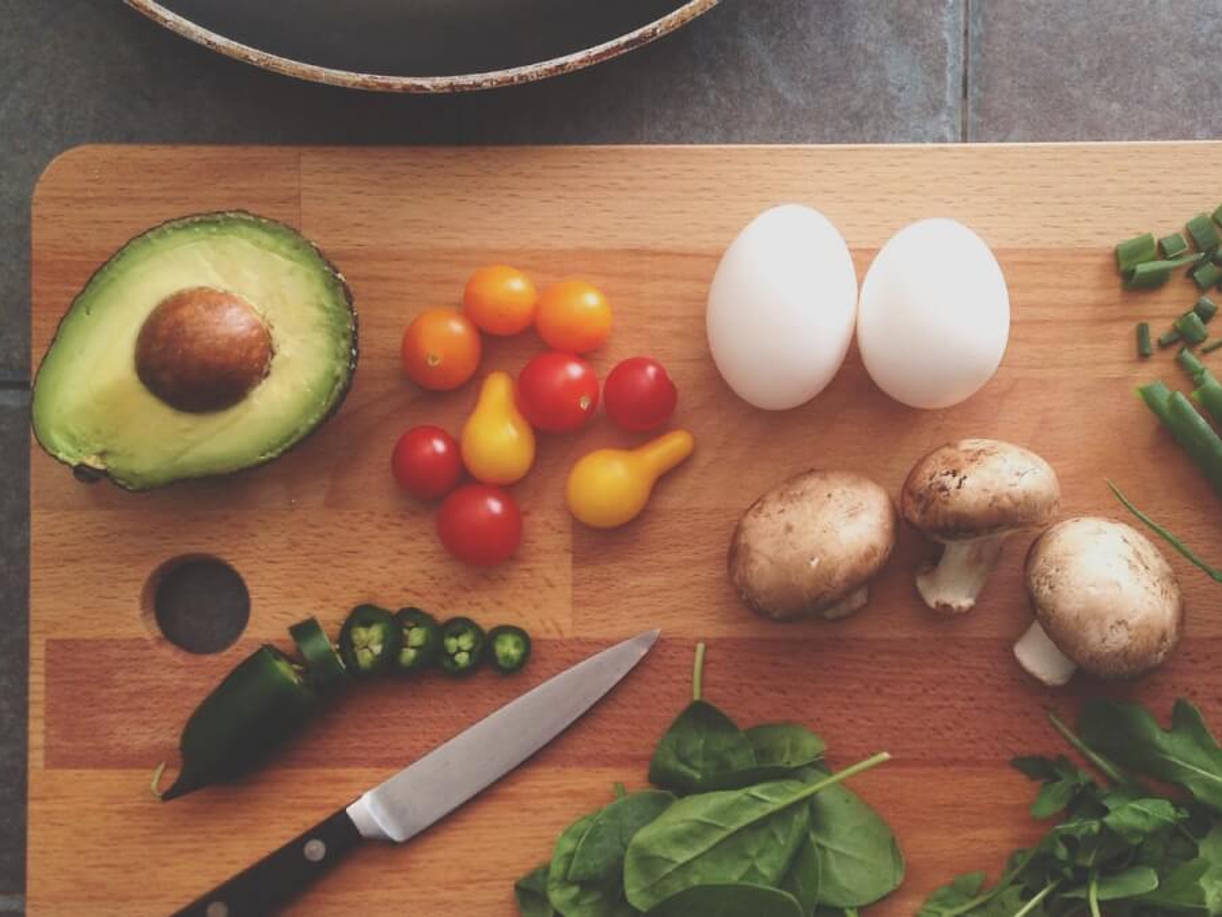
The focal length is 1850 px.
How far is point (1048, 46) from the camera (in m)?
0.581
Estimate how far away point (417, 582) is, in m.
0.554
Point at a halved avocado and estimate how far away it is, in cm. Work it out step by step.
Location: (197, 353)
Opposite edges: (37, 435), (344, 277)
Size in pixels = √((344 - 37)² + (435 - 277)²) = 345 px
Physical size ≈ 9.5 cm
Depth = focal length · physical size / size in pixels = 1850 · 9.5 / 345 = 50.9 cm
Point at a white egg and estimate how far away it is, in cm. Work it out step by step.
Location: (781, 307)
Opposite edges: (765, 408), (800, 204)
Size in pixels = √((800 - 765)² + (408 - 204)²) = 207 px
Physical size ≈ 5.8 cm
Depth = focal length · physical size / size in pixels = 1850 · 5.8 / 207 = 51.8 cm
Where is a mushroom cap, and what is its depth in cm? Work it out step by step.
Location: (811, 544)
Opposite edges: (737, 591), (887, 493)
Size in pixels = √((887 - 737)² + (591 - 493)²) = 179 px
Physical size ≈ 5.1 cm
Depth = focal length · physical size / size in pixels = 1850 · 5.1 / 179 = 52.7 cm
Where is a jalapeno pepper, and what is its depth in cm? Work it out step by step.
Location: (243, 720)
Opposite edges: (160, 798), (296, 670)
Size in pixels = √((296 - 160)² + (798 - 670)²) = 187 px
Physical size ≈ 5.4 cm
Depth = focal length · physical size / size in pixels = 1850 · 5.4 / 187 = 53.4 cm
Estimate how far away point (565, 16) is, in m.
0.539
